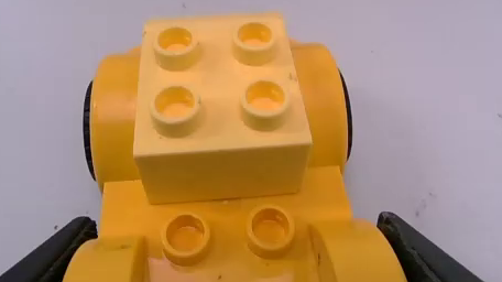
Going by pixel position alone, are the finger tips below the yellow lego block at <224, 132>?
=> yes
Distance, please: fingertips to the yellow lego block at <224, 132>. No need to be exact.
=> 3 centimeters
